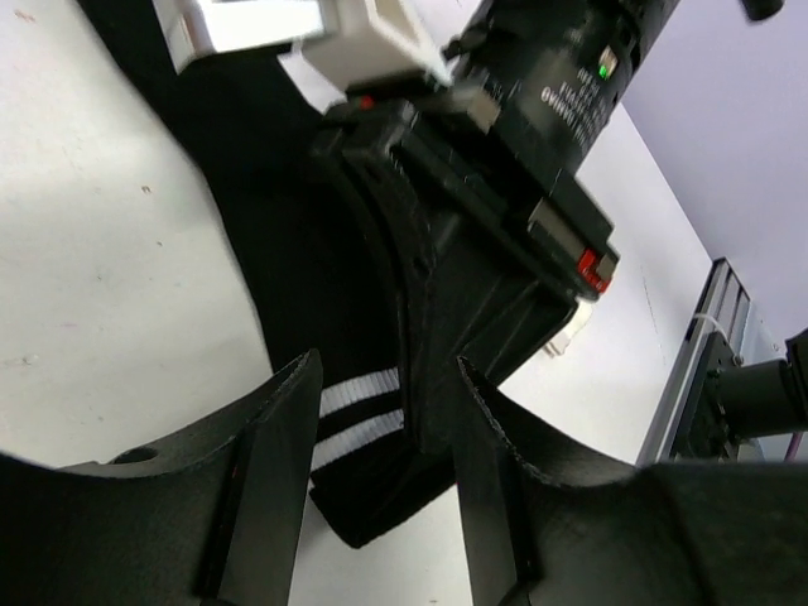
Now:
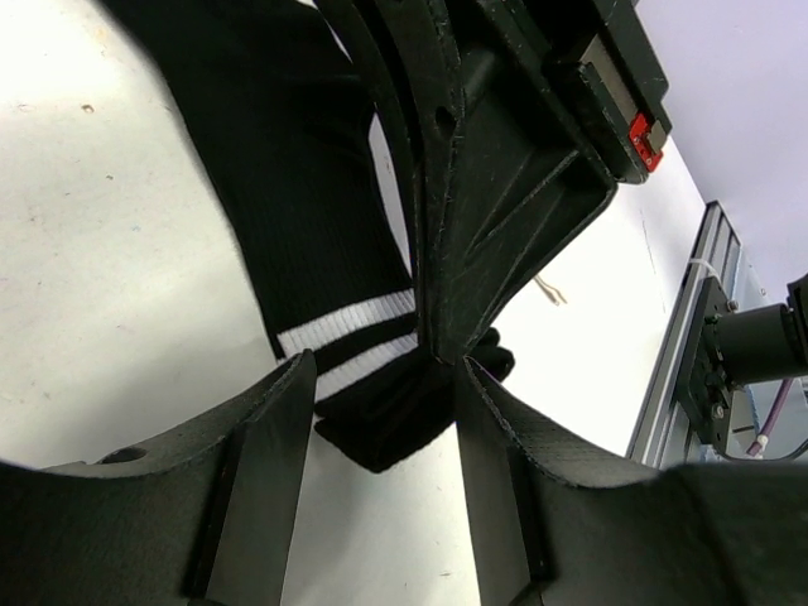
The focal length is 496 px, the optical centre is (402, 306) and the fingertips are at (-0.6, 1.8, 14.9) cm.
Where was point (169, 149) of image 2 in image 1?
[206, 223]
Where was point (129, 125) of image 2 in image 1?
[176, 204]
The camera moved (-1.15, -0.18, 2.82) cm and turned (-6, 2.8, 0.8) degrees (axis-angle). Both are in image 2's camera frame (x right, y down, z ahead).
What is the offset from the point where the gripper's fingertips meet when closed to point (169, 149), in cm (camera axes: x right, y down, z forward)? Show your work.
In image 1: (206, 223)
Lens distortion: small, but the point shifts too little to triangulate reliably
Depth ≈ 16.5 cm
Right of the camera = (x - centre x) * depth / focal length = (169 - 402) * 16.5 / 496 = -7.8 cm
Down from the camera = (y - centre y) * depth / focal length = (149 - 306) * 16.5 / 496 = -5.2 cm
From the fingertips = (right, down, depth) - fingertips = (-7.8, -5.2, 16.5) - (-0.6, 1.8, 14.9) = (-7.2, -7.0, 1.6) cm
Between the fingers? no
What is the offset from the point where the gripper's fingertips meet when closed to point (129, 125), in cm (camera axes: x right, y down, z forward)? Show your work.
In image 1: (176, 204)
Lens distortion: small
With the camera's turn undone = (176, 204) rotated by (6, -2.8, -0.8) degrees = (137, 149)
Disparity in y = 149 - 125 = 24 px
Pixels from centre = 149 - 306 = -157 px
Depth = (focal length * move down - pixels from centre * move ahead) / disparity = (496 * (-0.18) - (-157) * 2.82) / 24 = (-89.28 - (-442.74)) / 24 = 353.46 / 24 = 14.7 cm
Right of the camera ≈ -8.2 cm
Down from the camera ≈ -5.5 cm
From the fingertips = (right, down, depth) - fingertips = (-8.2, -5.5, 14.7) - (-0.6, 1.8, 14.9) = (-7.6, -7.3, -0.2) cm
Between the fingers? no
